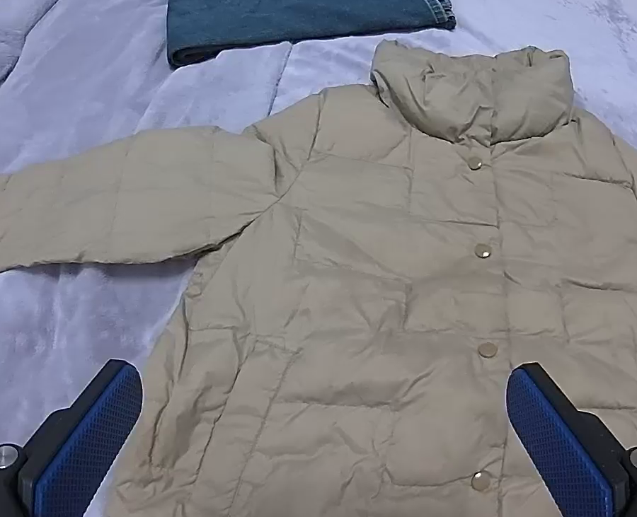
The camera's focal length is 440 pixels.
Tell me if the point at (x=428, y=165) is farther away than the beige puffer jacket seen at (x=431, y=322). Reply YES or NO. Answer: YES
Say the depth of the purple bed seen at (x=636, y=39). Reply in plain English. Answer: Along the camera's viewing axis, the purple bed seen at (x=636, y=39) is 56.0 cm out.
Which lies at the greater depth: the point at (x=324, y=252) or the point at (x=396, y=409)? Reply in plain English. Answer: Between the point at (x=324, y=252) and the point at (x=396, y=409), the object deeper in the scene is the point at (x=324, y=252).
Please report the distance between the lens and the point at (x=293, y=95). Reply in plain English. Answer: The point at (x=293, y=95) sits 51.7 cm from the camera.
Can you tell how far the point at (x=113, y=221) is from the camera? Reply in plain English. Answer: The distance between the lens and the point at (x=113, y=221) is 39.8 cm.
